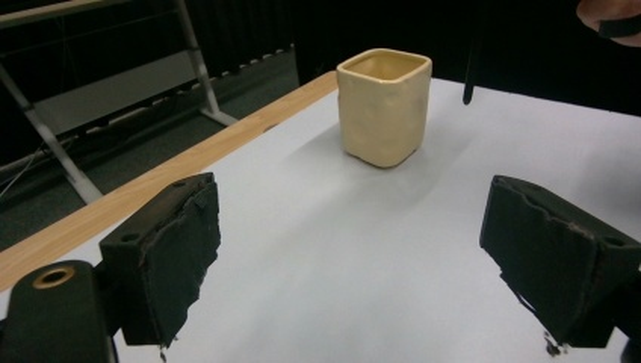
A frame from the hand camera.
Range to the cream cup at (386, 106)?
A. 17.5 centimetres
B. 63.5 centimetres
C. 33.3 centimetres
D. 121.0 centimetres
C

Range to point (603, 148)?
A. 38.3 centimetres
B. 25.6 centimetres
A

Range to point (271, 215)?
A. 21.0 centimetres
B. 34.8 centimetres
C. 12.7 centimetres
B

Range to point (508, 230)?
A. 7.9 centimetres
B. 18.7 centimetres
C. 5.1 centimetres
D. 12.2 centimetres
A

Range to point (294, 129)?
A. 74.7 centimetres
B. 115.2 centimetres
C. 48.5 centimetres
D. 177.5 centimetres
C

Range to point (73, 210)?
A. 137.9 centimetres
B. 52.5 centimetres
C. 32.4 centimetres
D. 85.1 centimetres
A

